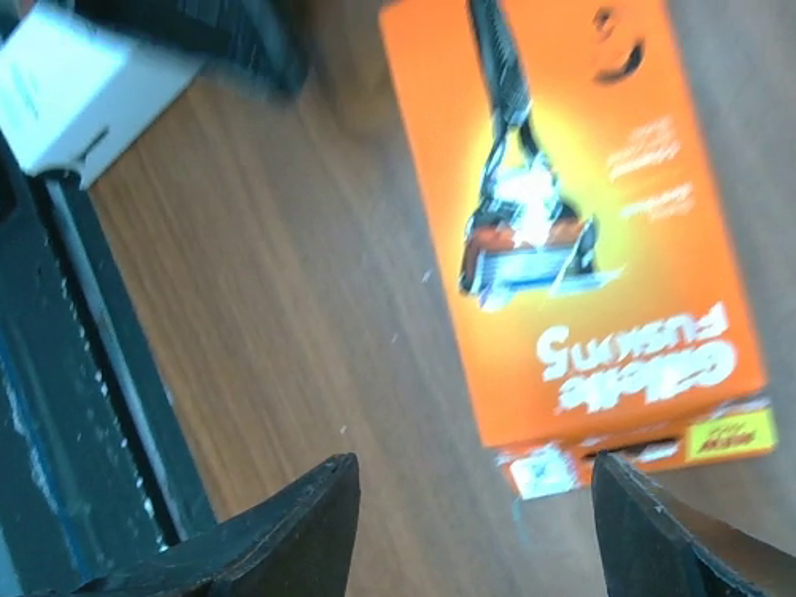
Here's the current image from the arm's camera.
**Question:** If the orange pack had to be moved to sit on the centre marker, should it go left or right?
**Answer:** left

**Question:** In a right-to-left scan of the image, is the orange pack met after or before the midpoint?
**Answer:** before

